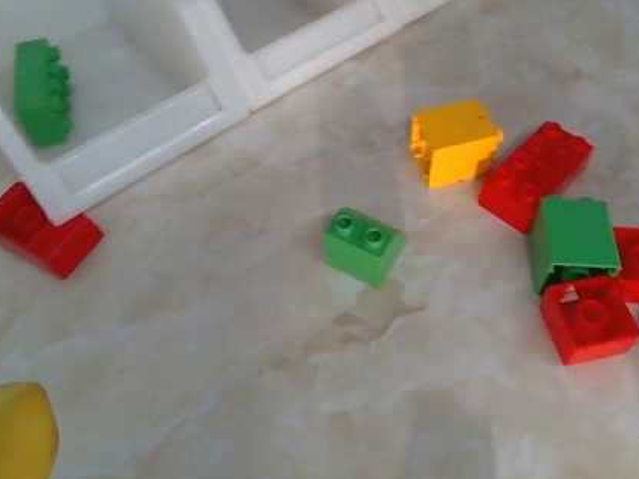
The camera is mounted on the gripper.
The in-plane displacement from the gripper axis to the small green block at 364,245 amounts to 0.3 inches to the right and 2.8 inches down.
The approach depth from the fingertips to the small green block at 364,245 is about 7.0 inches.
